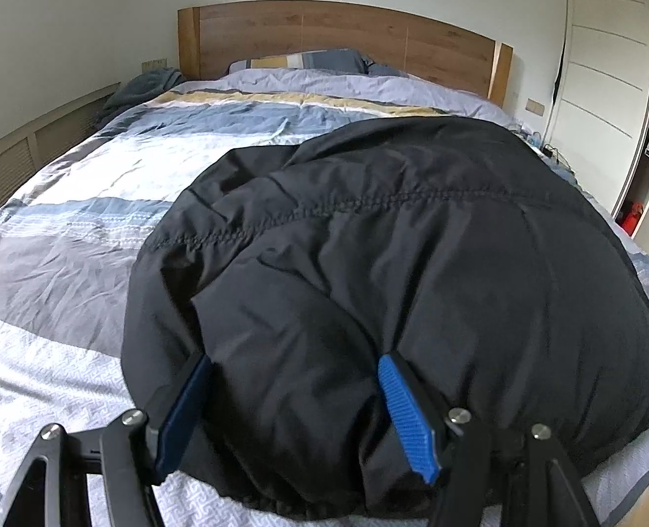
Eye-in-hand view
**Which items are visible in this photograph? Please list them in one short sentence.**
A bed with a wooden headboard, striped bedding, a pillow, a black padded garment, wall outlets and gripper jaws with blue pads are visible.

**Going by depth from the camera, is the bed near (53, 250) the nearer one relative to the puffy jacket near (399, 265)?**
no

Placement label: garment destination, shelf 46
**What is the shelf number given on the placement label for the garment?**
Shelf 46

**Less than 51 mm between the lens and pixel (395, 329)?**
no

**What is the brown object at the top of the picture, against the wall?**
A wooden headboard

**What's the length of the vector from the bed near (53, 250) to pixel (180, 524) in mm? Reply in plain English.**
Measured in 3D, the distance from the bed near (53, 250) to pixel (180, 524) is 366 mm.

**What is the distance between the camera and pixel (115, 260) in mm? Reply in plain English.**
Looking through the camera, pixel (115, 260) is about 287 mm away.

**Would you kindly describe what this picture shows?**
The picture shows a bulky black padded garment lying on a bed with striped bedding, with black and blue gripper jaws in the foreground.

